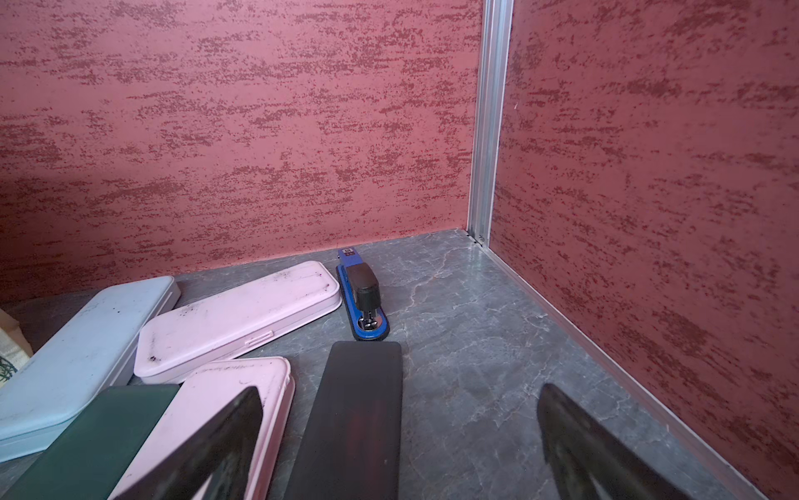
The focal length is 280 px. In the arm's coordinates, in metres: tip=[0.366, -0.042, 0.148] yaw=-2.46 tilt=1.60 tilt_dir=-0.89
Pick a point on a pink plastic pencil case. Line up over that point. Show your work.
Pink plastic pencil case: at (214, 384)
Spot straight below the gripper: below the picture
Offset right in the picture ≈ -0.160 m
Offset up in the picture ≈ 0.101 m
Picture right, in the arm's axes = (cos(yaw), sin(yaw)) = (cos(-2.46), sin(-2.46)) = (-0.777, -0.630)
Picture up, in the arm's axes = (-sin(yaw), cos(yaw)) = (0.630, -0.777)
Move = offset right × picture right + offset up × picture up = -0.160 × (-0.777, -0.630) + 0.101 × (0.630, -0.777) = (0.188, 0.022) m
New position = tip + move = (0.366, -0.042) + (0.188, 0.022) = (0.554, -0.020) m
Length of the move = √(0.188² + 0.022²) = 0.189 m
Lined up to begin with (within 0.02 m)? 0.189 ≥ 0.02, so no
